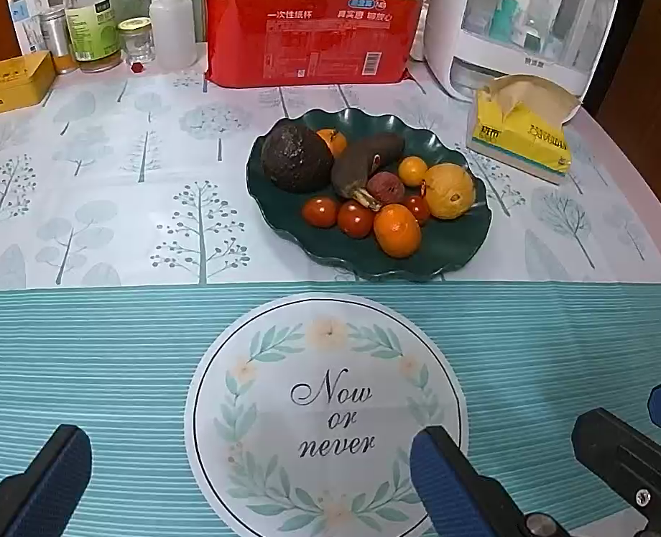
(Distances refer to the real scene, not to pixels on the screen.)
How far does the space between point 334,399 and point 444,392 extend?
8.6 centimetres

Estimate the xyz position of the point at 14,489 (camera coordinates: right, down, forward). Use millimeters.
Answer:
(-65, 46, 66)

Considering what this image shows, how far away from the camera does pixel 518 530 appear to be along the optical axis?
72 mm

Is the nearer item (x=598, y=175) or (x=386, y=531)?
(x=386, y=531)

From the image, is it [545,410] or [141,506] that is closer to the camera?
[141,506]

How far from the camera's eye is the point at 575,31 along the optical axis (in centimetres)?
51.2

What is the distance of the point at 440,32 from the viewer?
1.874ft

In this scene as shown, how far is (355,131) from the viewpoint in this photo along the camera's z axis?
0.49 metres

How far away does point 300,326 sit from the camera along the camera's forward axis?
0.33 metres

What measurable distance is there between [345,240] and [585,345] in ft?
0.82

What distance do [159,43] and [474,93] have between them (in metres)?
0.44

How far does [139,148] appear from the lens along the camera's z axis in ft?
1.45

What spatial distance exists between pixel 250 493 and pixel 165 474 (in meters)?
0.06

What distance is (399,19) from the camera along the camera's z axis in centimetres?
51.2

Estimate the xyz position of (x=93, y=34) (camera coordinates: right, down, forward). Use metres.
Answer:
(-0.319, -0.350, 0.506)

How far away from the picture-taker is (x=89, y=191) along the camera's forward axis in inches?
15.40

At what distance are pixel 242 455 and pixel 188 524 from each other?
58 mm

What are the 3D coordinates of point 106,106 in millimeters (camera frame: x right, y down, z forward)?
(-280, -221, 496)

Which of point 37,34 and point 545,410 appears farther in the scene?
point 37,34

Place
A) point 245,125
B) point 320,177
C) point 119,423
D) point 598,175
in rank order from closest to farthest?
point 119,423, point 320,177, point 245,125, point 598,175

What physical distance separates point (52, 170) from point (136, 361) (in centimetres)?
27.0

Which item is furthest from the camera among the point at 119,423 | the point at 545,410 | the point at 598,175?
the point at 598,175

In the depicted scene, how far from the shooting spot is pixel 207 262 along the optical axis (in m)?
0.36
